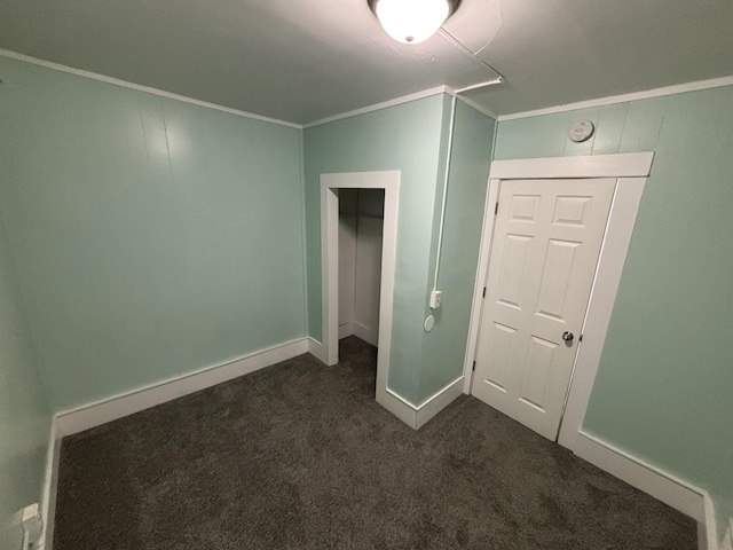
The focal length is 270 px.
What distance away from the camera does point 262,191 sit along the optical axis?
246 centimetres

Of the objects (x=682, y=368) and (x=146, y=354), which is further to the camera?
(x=146, y=354)

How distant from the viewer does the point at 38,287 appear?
1.68 meters

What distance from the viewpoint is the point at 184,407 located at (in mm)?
2217

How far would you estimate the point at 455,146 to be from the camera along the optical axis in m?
1.74

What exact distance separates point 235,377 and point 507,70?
3.06 m

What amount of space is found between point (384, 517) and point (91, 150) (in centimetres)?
279

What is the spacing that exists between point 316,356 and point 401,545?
6.11 feet

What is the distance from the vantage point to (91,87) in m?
1.65

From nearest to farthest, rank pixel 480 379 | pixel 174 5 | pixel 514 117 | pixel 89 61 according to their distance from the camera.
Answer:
pixel 174 5
pixel 89 61
pixel 514 117
pixel 480 379

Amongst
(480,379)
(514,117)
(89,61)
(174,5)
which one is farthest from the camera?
(480,379)

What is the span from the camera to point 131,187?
1861mm

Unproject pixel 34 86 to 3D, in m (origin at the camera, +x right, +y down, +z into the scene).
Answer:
(-1.84, -1.05, 1.52)

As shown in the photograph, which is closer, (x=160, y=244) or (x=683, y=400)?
(x=683, y=400)

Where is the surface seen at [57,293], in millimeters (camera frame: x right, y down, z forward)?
(-1964, 120, 1741)

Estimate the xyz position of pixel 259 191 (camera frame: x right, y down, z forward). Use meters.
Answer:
(-0.96, -0.74, 2.45)

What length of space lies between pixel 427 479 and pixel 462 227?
1680 millimetres

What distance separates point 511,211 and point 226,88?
2143 millimetres

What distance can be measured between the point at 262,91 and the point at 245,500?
2479 millimetres

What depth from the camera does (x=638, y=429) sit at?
66.1 inches

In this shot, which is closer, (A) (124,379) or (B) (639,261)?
(B) (639,261)

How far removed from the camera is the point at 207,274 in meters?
2.31

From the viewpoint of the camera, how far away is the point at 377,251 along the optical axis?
10.5ft
